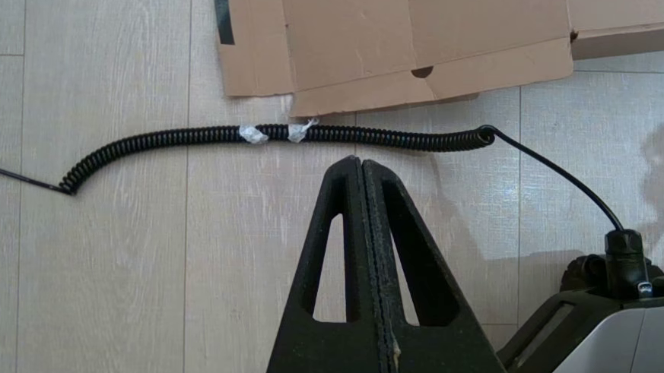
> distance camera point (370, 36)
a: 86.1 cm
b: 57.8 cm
b
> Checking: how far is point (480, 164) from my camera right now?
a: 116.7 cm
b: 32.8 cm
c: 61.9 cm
c
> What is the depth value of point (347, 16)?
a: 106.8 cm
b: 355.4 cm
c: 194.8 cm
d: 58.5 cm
d
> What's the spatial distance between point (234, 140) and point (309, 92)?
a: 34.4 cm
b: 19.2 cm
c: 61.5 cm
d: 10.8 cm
d
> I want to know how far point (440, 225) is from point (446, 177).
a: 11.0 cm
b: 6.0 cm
b
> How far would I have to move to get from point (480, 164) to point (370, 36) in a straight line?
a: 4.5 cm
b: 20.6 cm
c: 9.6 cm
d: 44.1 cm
b
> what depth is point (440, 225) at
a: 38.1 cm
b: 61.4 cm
b
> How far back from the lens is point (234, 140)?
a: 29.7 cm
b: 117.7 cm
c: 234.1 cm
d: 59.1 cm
d
